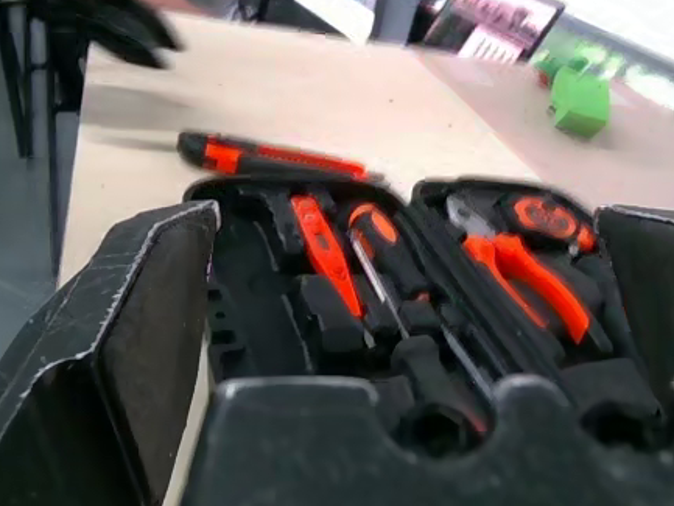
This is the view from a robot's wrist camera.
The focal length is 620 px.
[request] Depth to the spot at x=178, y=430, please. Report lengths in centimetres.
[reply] 7.9 cm.
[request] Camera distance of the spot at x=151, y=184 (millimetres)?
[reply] 403 mm.
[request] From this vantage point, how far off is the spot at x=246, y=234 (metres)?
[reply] 0.361 m.
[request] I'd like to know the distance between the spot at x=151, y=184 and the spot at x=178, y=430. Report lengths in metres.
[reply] 0.346 m.
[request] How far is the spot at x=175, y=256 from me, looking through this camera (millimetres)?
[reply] 82 mm.
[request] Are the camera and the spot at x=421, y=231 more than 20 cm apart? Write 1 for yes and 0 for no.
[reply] 1
